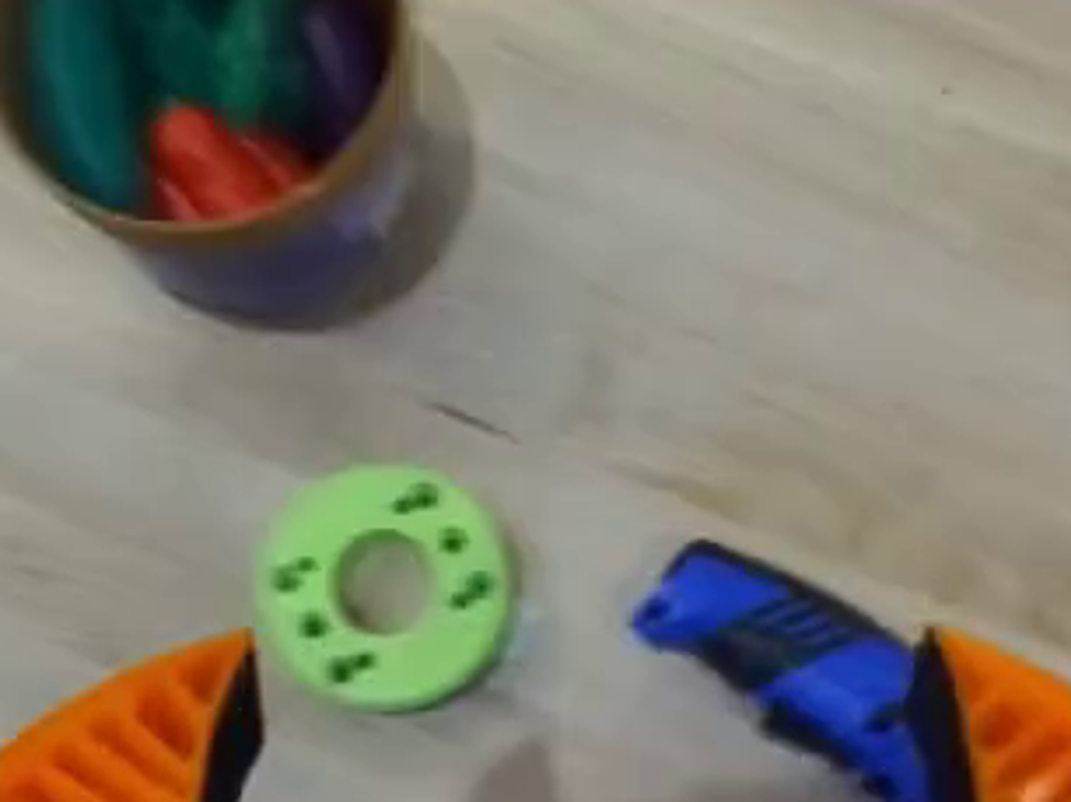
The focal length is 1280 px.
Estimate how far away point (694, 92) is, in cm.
50.2
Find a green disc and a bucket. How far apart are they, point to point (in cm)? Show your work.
Green disc: pixel (397, 670), depth ≈ 44.6 cm
Bucket: pixel (274, 264), depth ≈ 41.9 cm
Difference across the image ≈ 14.0 cm
Depth difference = 44.6 - 41.9 = 2.7 cm
Total distance = √(difference across the image² + depth difference²) = √(14.0² + 2.7²) = 14.3 cm
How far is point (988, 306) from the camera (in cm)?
48.8
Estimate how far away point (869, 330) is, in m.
0.49
